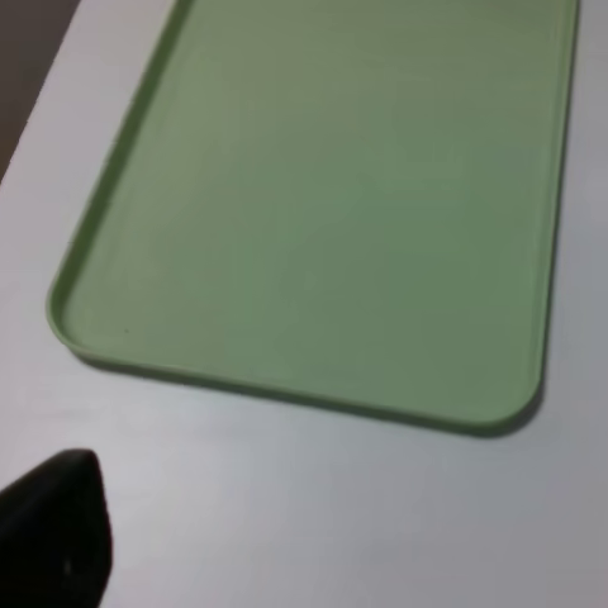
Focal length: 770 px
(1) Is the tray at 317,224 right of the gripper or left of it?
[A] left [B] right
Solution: [A] left
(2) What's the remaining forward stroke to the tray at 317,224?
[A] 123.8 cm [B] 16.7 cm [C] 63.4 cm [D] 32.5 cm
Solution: [D] 32.5 cm
